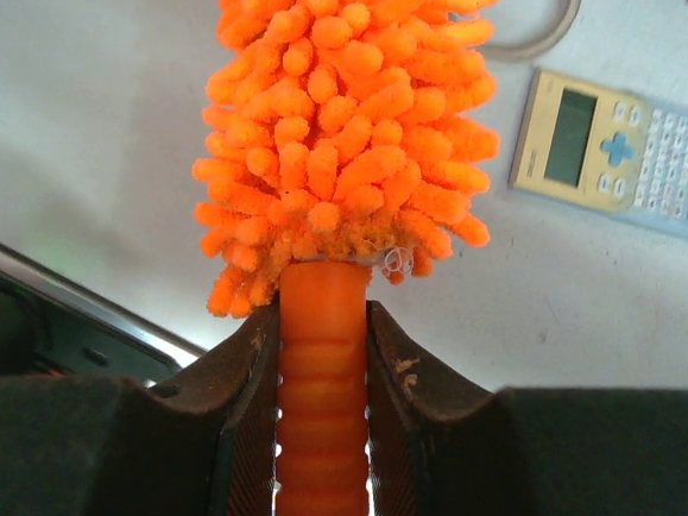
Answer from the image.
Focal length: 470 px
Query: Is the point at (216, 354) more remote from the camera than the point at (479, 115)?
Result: no
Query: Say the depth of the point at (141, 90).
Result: 27.9cm
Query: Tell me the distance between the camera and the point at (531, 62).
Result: 30.6cm
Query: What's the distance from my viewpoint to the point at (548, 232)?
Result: 30.3cm
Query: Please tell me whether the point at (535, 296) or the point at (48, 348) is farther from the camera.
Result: the point at (535, 296)
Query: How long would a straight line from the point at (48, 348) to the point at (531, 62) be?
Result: 34.3cm
